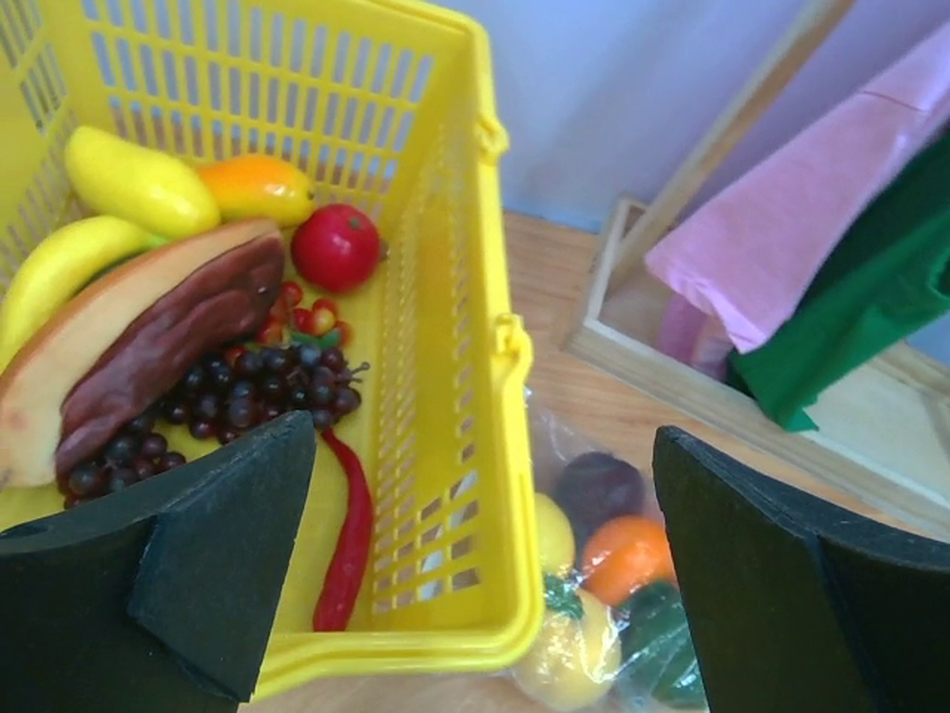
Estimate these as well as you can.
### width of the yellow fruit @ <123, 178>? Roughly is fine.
I'd put it at 6 cm.

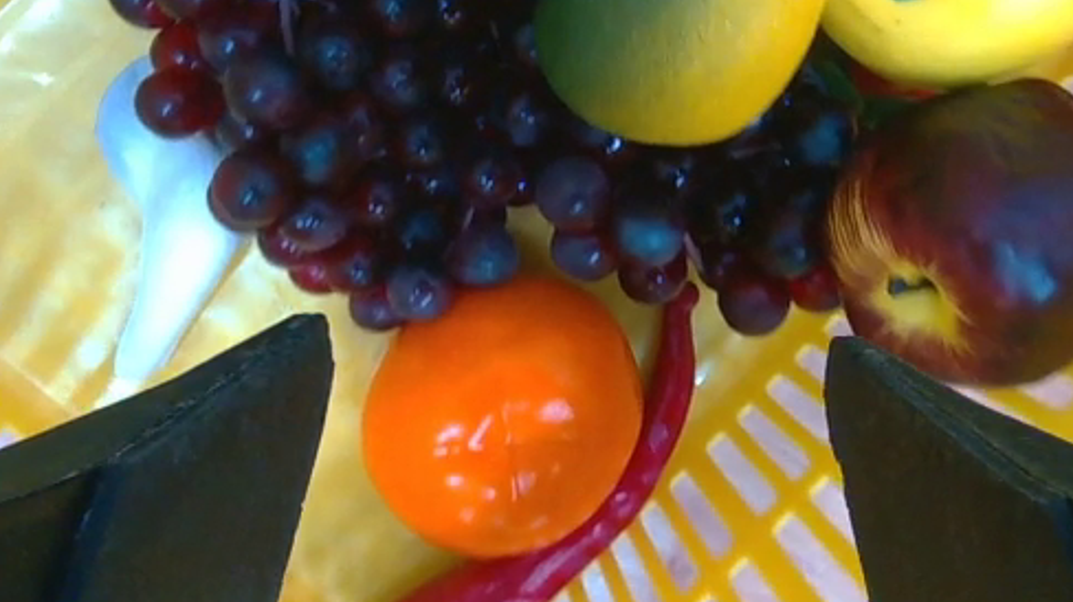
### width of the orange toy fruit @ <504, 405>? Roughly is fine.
I'd put it at 8 cm.

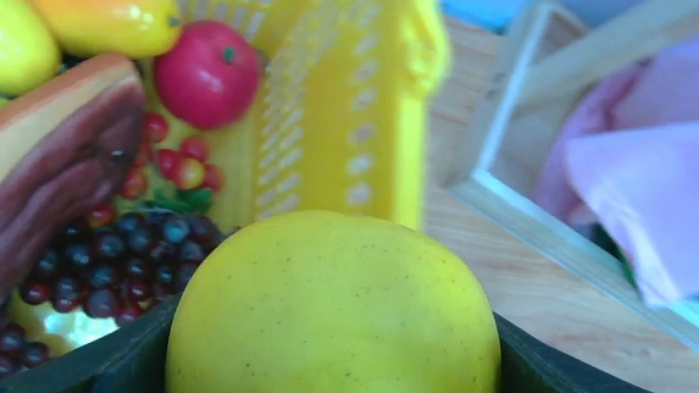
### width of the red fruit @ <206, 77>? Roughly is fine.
I'd put it at 7 cm.

